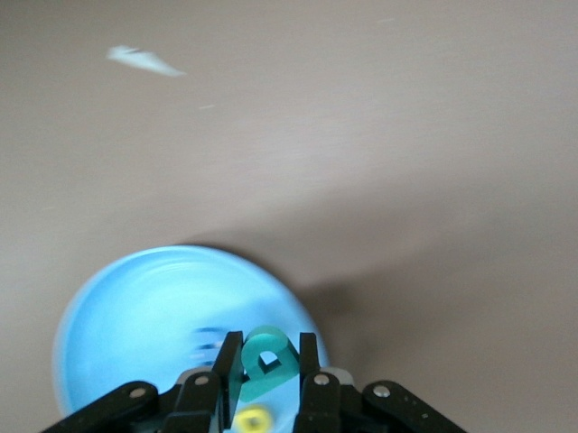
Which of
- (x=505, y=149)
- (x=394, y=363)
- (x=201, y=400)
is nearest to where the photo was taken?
(x=201, y=400)

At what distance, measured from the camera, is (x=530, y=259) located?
244 mm

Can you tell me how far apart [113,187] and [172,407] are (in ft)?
0.663

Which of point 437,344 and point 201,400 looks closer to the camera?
point 201,400

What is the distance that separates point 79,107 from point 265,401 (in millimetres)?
262

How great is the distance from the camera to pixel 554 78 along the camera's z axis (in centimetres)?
23.2

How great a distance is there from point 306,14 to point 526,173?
188 mm

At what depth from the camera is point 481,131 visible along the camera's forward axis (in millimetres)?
239

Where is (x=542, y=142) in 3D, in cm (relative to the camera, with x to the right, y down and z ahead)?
(17.1, -5.3, 23.6)

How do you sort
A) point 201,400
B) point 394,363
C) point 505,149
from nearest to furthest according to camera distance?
point 201,400 < point 505,149 < point 394,363

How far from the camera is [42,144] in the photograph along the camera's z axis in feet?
0.876

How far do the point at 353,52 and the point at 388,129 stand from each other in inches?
2.29

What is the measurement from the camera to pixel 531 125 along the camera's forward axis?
236mm

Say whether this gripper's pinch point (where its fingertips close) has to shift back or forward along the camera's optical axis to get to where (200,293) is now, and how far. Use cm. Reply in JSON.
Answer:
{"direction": "forward", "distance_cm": 9.2}

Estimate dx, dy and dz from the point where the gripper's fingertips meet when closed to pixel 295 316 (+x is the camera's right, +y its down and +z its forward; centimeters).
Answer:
(1.3, 0.2, 7.2)

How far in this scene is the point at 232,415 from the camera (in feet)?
0.445

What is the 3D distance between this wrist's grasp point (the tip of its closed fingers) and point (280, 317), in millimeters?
81

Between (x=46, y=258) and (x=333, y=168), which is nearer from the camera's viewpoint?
(x=333, y=168)

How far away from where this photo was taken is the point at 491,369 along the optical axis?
25.3 cm

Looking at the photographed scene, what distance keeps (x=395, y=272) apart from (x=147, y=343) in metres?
0.193

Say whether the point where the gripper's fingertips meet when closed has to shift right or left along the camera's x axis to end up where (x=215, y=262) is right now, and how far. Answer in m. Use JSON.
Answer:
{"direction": "left", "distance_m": 0.043}

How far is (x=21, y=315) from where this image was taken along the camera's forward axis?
0.282m

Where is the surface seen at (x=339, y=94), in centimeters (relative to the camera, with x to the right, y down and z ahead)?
(3.3, -8.8, 24.4)

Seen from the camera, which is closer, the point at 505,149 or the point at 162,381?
the point at 505,149

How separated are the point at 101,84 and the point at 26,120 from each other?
0.220 feet

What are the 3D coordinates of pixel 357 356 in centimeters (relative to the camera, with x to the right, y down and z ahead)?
(4.9, 10.2, 26.1)

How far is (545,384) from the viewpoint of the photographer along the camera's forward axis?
251 millimetres
